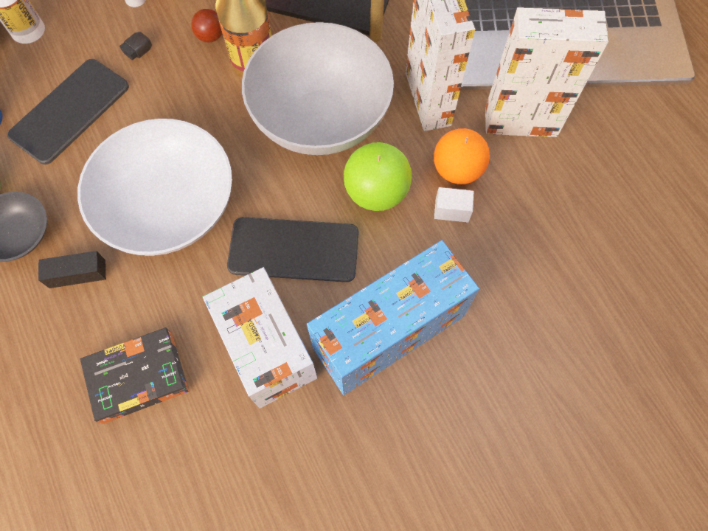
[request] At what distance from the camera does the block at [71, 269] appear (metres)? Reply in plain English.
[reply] It's 0.720 m away.
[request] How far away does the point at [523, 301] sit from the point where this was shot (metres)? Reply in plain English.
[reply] It's about 0.735 m away.
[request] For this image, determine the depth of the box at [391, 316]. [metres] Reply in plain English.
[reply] About 0.624 m from the camera.
